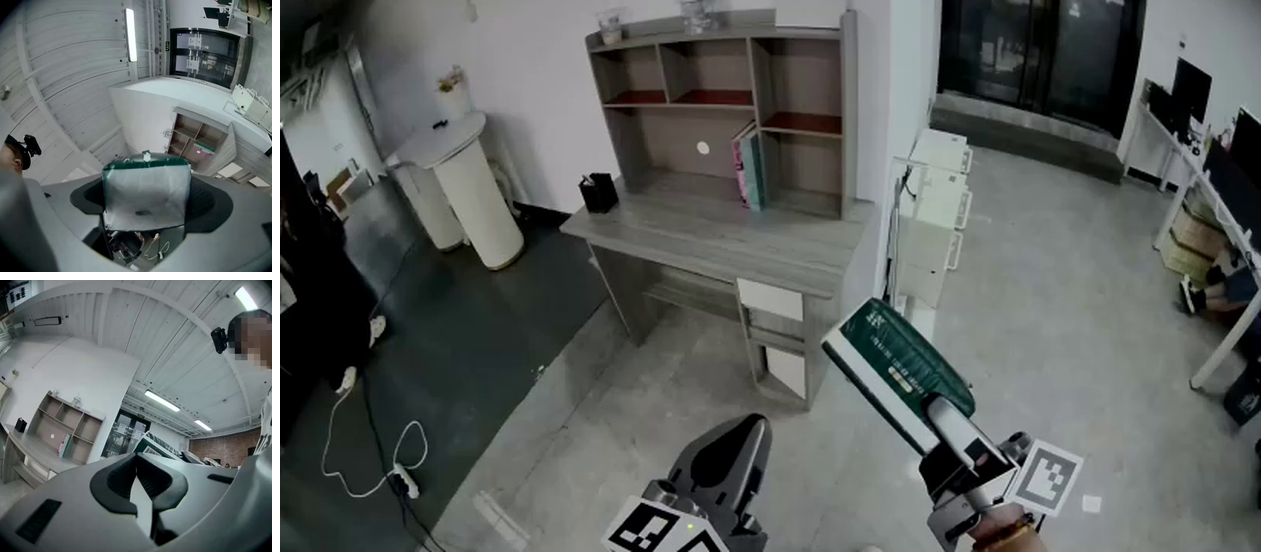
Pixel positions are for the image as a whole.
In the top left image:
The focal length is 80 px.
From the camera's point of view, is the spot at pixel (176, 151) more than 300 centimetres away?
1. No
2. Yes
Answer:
1
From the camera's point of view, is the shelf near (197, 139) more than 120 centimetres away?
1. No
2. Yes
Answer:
1
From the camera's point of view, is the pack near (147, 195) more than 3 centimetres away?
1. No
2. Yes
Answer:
2
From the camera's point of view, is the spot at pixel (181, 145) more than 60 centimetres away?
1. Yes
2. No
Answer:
1
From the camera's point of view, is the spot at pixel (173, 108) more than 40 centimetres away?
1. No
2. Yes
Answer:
2
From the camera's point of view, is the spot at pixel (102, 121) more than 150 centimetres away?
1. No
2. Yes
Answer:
2
